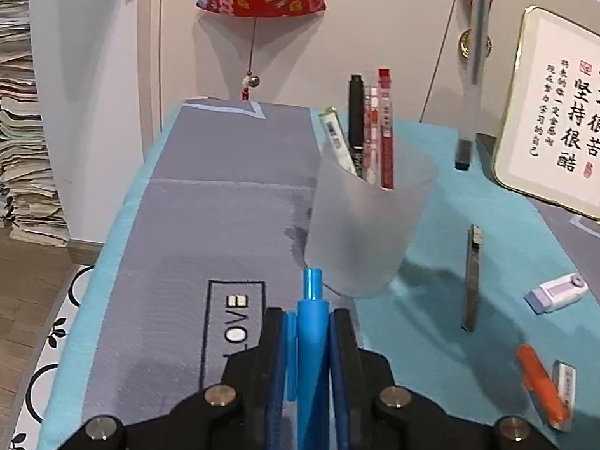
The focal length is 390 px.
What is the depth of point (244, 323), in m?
0.239
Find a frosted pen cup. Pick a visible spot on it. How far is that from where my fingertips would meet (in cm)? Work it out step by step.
Where the fingertips would meet: at (311, 324), depth ≈ 13.1 cm
Frosted pen cup: at (365, 224), depth ≈ 23.0 cm
Forward = object depth − fingertip depth = 23.0 − 13.1 = 9.9 cm
Right of the fingertips ≈ 3.1 cm
Down from the fingertips ≈ -3.3 cm
Total distance = √(forward² + right² + down²) = √(9.9² + 3.1² + (-3.3)²) = 10.9 cm
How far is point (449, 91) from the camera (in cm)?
70.8
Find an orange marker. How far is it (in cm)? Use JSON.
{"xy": [538, 382], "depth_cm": 21.7}
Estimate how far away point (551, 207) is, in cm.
42.1
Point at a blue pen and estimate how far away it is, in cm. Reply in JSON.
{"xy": [311, 311], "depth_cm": 12.0}
